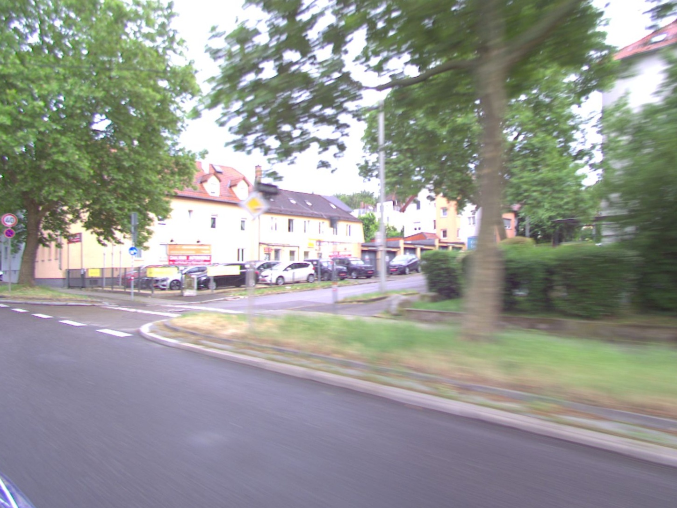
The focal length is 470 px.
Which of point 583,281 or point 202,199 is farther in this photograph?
point 202,199

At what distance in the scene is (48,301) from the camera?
21.2 metres

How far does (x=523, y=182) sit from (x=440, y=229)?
126ft

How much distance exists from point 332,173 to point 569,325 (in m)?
6.37

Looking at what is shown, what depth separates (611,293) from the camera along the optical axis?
9739mm

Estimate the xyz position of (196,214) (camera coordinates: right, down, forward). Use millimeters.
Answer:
(-13335, -3595, 45194)

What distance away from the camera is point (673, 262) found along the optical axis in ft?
31.2

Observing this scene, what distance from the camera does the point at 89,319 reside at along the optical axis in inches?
590

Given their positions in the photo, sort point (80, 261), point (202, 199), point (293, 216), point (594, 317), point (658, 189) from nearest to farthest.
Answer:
point (658, 189) < point (594, 317) < point (80, 261) < point (202, 199) < point (293, 216)

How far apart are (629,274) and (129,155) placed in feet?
83.7

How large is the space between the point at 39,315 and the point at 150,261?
2666 centimetres

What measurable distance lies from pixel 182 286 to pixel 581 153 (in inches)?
940

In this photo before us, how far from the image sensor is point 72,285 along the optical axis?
36525mm

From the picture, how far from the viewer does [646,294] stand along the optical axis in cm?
997

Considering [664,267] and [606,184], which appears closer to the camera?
[664,267]

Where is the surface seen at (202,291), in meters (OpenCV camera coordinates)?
(-8.27, 2.23, 29.32)

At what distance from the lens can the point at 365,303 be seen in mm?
17885

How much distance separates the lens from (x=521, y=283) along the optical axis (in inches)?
482

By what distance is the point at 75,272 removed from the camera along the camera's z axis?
35941 mm

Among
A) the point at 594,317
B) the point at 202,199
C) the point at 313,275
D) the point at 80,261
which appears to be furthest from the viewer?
the point at 202,199

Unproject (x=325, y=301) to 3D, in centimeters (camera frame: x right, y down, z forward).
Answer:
(-56, 211, 2151)

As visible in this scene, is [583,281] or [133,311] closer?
[583,281]

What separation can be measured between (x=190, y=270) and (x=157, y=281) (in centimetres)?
208
